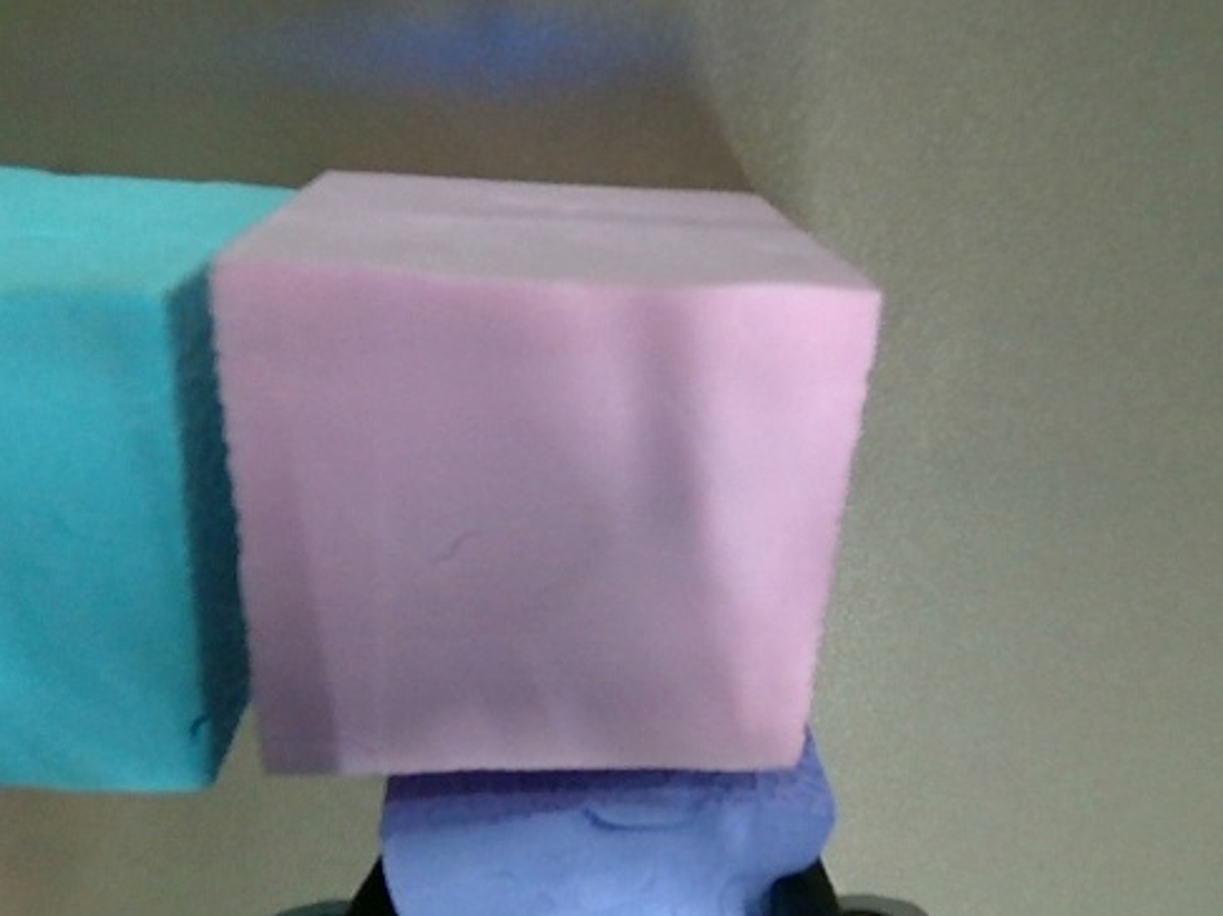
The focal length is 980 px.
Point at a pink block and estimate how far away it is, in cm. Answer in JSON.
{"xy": [544, 424], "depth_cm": 9.5}
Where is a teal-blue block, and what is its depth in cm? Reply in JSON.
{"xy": [51, 632], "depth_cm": 9.9}
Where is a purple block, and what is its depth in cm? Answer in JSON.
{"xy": [582, 909], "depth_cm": 12.4}
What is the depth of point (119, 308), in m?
0.087
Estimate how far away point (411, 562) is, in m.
0.099
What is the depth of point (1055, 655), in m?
0.192
